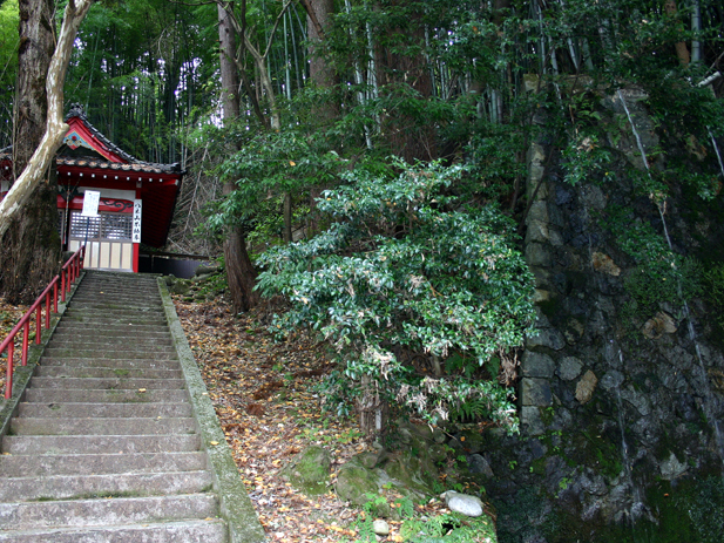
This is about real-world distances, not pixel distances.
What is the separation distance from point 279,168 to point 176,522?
3.81m

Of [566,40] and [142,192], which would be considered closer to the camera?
[566,40]

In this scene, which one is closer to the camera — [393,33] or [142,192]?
[393,33]

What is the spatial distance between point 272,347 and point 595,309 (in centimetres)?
510

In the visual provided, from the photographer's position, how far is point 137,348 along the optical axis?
24.7 feet

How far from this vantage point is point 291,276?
4793 millimetres

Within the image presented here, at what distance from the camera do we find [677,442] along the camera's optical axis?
274 inches

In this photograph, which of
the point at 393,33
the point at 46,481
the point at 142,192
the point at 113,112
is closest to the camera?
the point at 46,481

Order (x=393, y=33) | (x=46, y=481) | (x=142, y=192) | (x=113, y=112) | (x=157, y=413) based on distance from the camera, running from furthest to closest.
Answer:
(x=113, y=112) → (x=142, y=192) → (x=393, y=33) → (x=157, y=413) → (x=46, y=481)

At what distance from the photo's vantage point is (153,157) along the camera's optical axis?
19.6 m

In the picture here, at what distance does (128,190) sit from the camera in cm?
1292

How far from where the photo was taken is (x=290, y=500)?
15.6 ft

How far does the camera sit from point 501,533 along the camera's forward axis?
6189 mm

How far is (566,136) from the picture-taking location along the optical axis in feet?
22.9

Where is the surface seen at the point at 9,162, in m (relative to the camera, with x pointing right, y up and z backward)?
(-6.85, 2.12, -10.44)

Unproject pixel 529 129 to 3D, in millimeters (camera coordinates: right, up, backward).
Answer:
(2163, 1831, -6884)

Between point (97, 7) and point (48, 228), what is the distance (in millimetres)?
10594

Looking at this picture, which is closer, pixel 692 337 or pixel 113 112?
pixel 692 337

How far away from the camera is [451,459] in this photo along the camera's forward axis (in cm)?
628

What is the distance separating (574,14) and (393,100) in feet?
7.79

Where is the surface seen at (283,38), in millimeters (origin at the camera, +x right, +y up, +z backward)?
(-2083, 6188, -14178)

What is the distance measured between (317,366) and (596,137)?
16.1 feet

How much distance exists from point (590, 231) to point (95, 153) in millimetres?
11201
